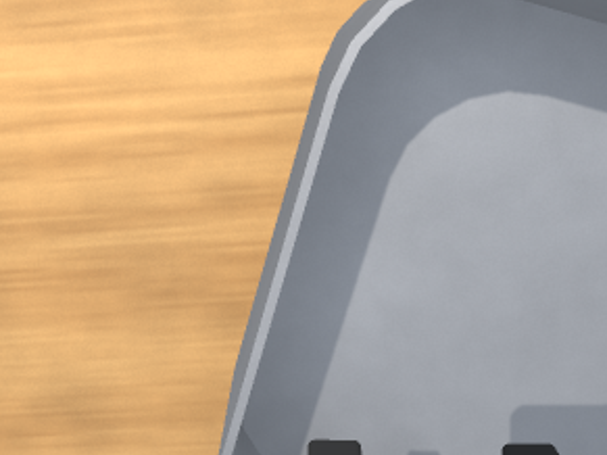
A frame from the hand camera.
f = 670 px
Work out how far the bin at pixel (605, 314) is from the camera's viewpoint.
It's 24.3 centimeters away.
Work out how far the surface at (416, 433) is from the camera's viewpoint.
It's 25.8 centimeters away.
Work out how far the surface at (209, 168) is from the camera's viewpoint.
It's 22.9 centimeters away.
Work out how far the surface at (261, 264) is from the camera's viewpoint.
It's 24.0 centimeters away.
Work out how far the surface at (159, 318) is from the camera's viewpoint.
It's 24.7 centimeters away.
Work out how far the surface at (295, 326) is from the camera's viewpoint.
It's 24.4 centimeters away.
